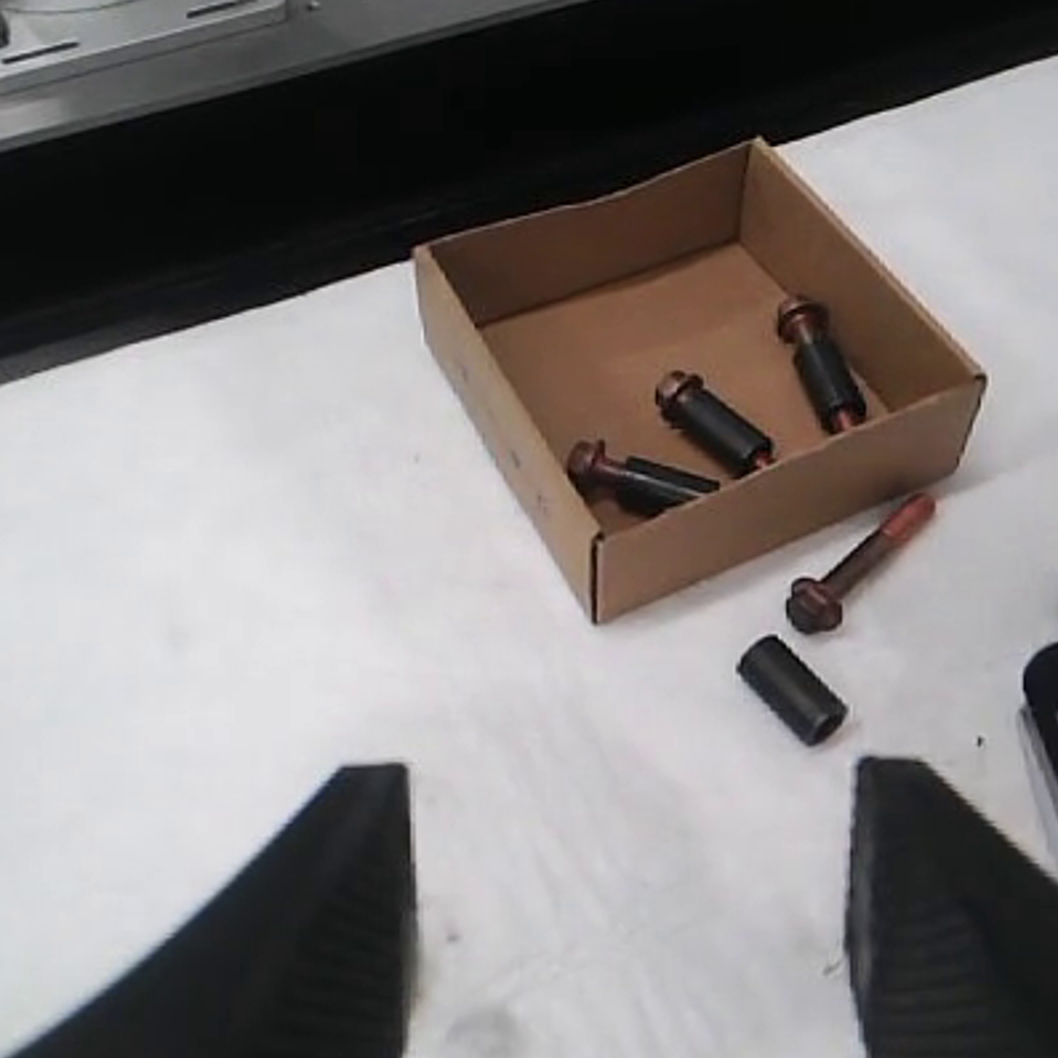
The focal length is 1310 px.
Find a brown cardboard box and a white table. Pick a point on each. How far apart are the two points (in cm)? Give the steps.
Brown cardboard box: pixel (787, 489), depth: about 43.1 cm
White table: pixel (163, 667), depth: about 42.7 cm
Offset in the image plane: about 21.0 cm
Depth offset = 43.1 - 42.7 = 0.4 cm
Straight-line distance = sqrt(offset in the image plane^2 + depth offset^2) = sqrt(21.0^2 + 0.4^2) = 21.0 cm
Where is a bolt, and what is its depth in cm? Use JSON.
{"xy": [859, 566], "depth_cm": 44.1}
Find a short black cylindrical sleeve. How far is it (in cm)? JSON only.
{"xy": [792, 686], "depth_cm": 40.7}
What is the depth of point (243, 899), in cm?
9.1
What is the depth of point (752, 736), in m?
0.412
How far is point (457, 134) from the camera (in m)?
0.592
